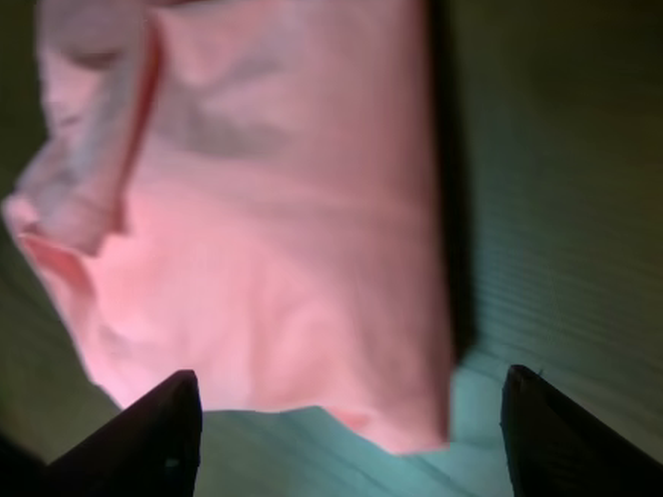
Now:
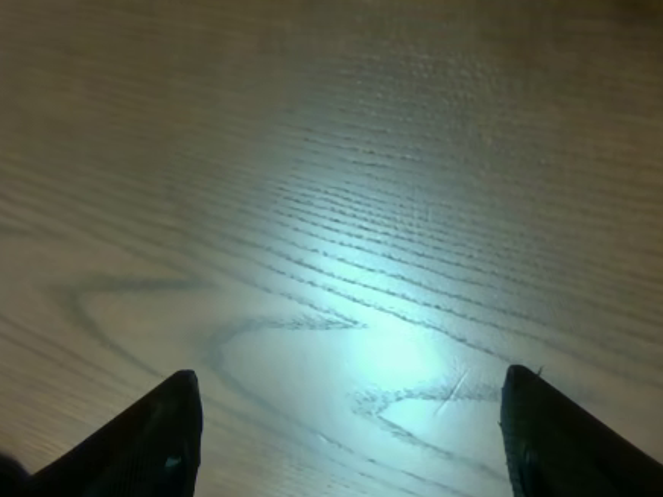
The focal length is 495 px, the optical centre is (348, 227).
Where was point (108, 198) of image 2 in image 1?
hidden
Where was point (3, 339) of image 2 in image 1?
[48, 342]
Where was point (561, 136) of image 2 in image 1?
[635, 198]
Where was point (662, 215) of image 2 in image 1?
out of view
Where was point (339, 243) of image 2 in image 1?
hidden
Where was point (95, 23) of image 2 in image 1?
hidden
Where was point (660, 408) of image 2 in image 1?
out of view
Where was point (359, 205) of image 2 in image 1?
hidden
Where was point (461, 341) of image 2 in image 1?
hidden
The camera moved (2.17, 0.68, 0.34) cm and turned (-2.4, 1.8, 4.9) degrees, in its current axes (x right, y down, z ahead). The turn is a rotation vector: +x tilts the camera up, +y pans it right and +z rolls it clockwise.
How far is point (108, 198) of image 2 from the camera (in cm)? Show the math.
In image 1: hidden, so can't triangulate
Depth by eye: about 26.4 cm
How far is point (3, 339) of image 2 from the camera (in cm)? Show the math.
In image 1: (48, 342)
Lens distortion: small
Corrected for the turn = (48, 342) rotated by (2.4, -1.8, -4.9) degrees = (40, 348)
Shift in x = 40 - 3 = 37 px
Pixels from centre = 40 - 348 = -308 px
Depth = (focal length * move right - pixels from centre * move ahead) / shift = (495 * 2.17 - (-308) * 0.34) / 37 = (1074.15 - (-104.72)) / 37 = 1178.87 / 37 = 31.9 cm
